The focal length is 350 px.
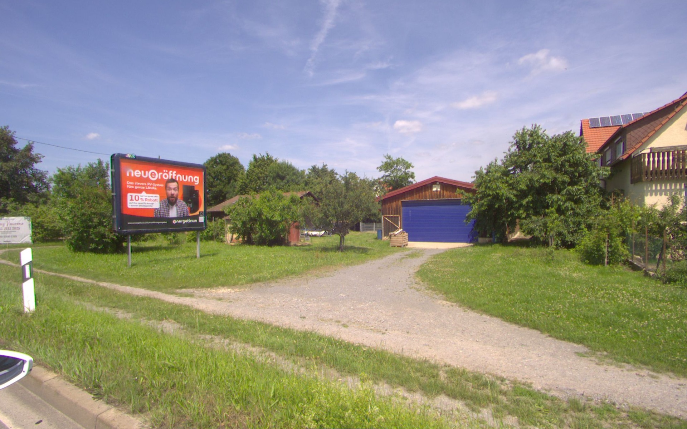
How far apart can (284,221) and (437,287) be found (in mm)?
12795

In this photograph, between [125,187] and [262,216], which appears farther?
[262,216]

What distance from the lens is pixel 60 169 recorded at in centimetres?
5583

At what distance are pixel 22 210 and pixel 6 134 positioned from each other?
7126 mm

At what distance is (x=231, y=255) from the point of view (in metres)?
16.5

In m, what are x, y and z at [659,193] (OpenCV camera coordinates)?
(13.44, -1.11, 14.94)

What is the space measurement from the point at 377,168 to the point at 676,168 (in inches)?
1883

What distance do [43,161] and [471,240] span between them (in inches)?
1404

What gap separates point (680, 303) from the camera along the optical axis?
7.00 metres

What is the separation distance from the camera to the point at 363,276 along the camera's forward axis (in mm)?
12183

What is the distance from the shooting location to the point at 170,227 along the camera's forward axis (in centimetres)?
1447

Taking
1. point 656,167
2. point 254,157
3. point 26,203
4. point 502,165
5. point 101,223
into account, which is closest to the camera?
point 656,167

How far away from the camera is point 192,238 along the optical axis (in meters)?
25.5

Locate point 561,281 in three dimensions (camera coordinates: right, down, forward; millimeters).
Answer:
(5968, 1588, 9640)

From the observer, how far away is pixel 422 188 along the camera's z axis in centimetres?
2792

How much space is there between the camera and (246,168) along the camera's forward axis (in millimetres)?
65110

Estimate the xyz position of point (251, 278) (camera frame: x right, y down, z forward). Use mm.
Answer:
(-2993, 1776, 11327)

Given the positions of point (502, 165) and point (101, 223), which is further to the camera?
point (502, 165)

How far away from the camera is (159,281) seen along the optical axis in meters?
10.5

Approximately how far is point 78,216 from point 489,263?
64.0 ft

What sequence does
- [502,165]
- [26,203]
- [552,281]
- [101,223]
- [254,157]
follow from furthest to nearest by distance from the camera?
[254,157] > [26,203] > [502,165] > [101,223] > [552,281]

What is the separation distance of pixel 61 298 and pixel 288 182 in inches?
1823

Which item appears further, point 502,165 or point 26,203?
point 26,203
